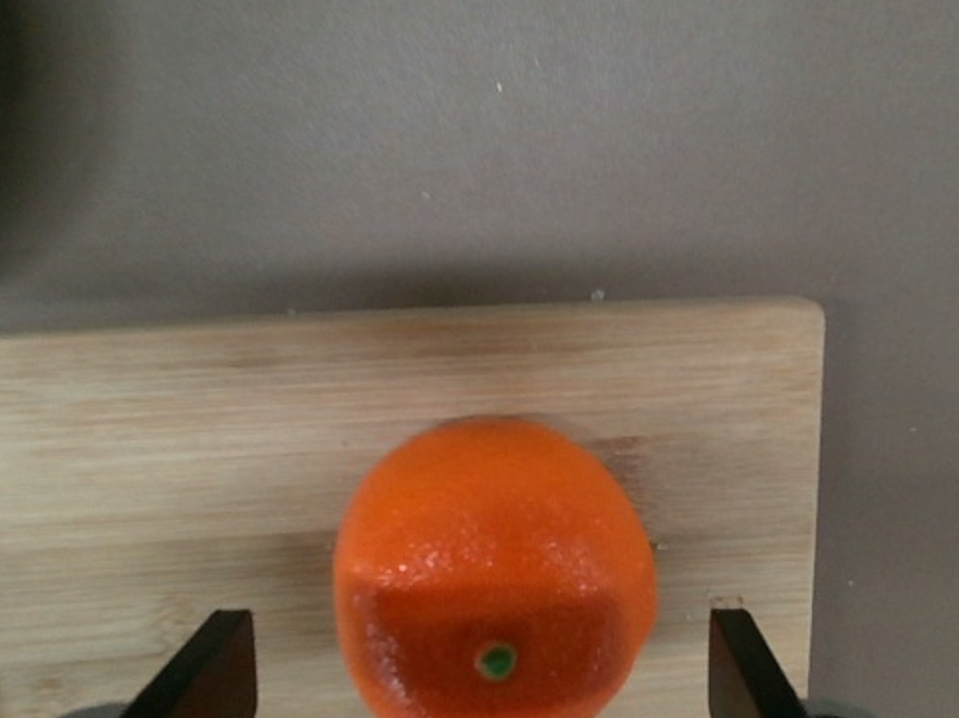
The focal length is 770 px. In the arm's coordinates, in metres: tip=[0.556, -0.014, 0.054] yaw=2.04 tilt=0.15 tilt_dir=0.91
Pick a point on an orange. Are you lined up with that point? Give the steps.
Orange: at (491, 588)
Spot straight below the gripper: (484, 625)
Gap right in the image: about 0.001 m
Gap up in the image: about 0.014 m
Image right, in the arm's axes = (cos(yaw), sin(yaw)) = (cos(2.04), sin(2.04)) = (-0.452, 0.892)
Image up, in the arm's axes = (-sin(yaw), cos(yaw)) = (-0.892, -0.452)
Move = gap right * image right + gap up * image up = 0.001 * (-0.452, 0.892) + 0.014 * (-0.892, -0.452) = (-0.013, -0.005) m
Goal = tip + move = (0.556, -0.014) + (-0.013, -0.005) = (0.543, -0.019) m
Distance to move = sqrt((-0.013)^2 + (-0.005)^2) = 0.014 m
Lined up (within 0.02 m)? 0.014 < 0.02, so yes
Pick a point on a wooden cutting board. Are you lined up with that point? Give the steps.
Wooden cutting board: at (132, 449)
Spot straight below the gripper: (484, 625)
Gap right in the image: about -0.088 m
Gap up in the image: about 0.027 m
Image right, in the arm's axes = (cos(yaw), sin(yaw)) = (cos(2.04), sin(2.04)) = (-0.452, 0.892)
Image up, in the arm's axes = (-sin(yaw), cos(yaw)) = (-0.892, -0.452)
Move = gap right * image right + gap up * image up = -0.088 * (-0.452, 0.892) + 0.027 * (-0.892, -0.452) = (0.016, -0.091) m
Goal = tip + move = (0.556, -0.014) + (0.016, -0.091) = (0.572, -0.105) m
Distance to move = sqrt(0.016^2 + (-0.091)^2) = 0.092 m
Lined up (within 0.02 m)? 0.092 >= 0.02, so no
